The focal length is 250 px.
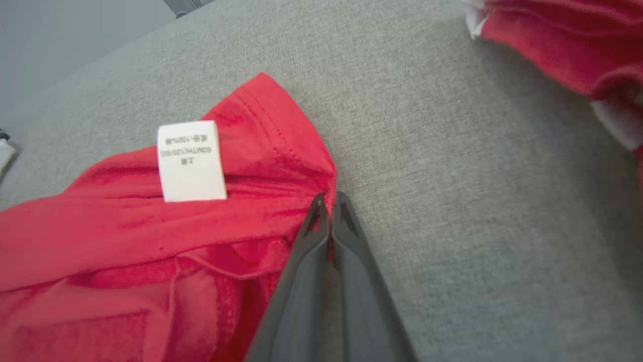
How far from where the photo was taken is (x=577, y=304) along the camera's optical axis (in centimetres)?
7.0

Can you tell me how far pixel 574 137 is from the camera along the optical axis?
86 mm

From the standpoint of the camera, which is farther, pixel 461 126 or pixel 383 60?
pixel 383 60

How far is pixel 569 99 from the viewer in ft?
0.30

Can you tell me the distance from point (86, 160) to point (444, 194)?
0.667ft

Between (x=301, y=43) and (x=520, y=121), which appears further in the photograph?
(x=301, y=43)

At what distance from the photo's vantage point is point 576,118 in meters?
0.09

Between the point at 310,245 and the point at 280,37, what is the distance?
129 millimetres

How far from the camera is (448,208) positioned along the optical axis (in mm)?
89

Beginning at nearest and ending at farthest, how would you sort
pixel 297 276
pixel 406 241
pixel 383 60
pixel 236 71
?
pixel 297 276
pixel 406 241
pixel 383 60
pixel 236 71

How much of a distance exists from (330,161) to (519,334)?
0.271 ft

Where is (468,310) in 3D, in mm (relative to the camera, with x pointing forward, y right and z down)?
(77, 47, 41)

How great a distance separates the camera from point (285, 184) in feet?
0.34

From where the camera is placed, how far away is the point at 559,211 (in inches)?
3.13

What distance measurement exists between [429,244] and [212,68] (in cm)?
15.4

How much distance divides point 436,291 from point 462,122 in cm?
6.5

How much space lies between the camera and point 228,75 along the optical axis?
0.473 feet

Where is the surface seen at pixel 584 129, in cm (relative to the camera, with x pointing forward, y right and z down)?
(8.6, 9.7, -1.9)

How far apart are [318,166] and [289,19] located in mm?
112

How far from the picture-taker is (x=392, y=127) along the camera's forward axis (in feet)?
0.34

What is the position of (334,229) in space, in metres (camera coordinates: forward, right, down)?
(0.080, 0.004, 0.016)

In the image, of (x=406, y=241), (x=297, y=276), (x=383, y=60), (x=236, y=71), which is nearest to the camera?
(x=297, y=276)

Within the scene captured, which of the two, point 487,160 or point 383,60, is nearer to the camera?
point 487,160
